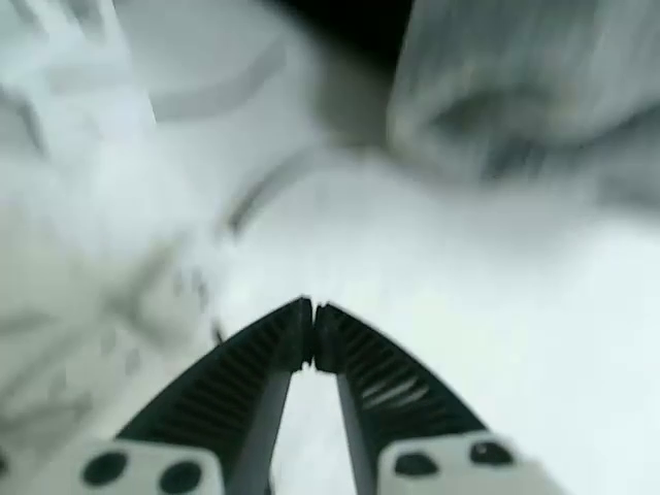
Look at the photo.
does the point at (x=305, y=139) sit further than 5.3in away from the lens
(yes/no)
yes

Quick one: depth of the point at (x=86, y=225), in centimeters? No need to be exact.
23cm

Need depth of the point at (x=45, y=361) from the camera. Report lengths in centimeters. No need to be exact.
19cm

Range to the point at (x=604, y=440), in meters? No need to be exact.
0.27m

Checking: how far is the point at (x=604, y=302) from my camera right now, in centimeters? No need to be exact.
32cm

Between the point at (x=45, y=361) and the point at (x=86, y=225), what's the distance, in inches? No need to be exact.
3in

